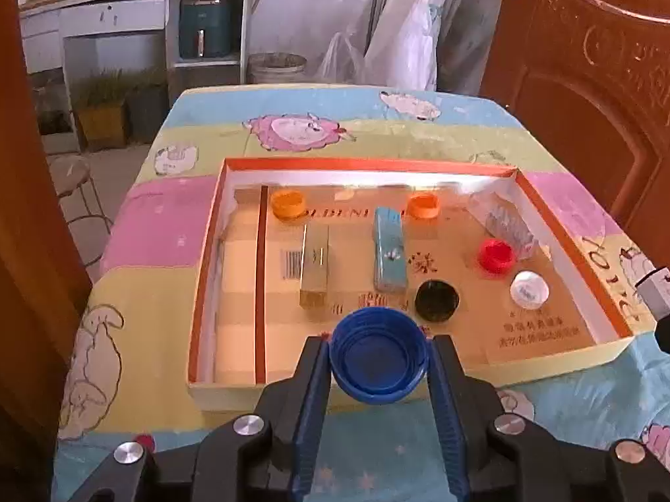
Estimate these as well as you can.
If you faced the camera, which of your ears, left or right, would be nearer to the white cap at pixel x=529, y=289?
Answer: left
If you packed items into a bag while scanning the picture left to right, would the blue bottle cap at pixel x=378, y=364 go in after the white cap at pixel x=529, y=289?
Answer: no
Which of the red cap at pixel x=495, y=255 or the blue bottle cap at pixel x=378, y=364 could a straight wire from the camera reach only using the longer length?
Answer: the red cap
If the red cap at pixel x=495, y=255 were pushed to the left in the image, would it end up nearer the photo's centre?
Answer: yes
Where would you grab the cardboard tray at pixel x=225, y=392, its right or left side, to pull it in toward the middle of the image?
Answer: right
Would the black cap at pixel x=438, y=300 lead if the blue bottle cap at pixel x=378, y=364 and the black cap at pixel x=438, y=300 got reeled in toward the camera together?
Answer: no
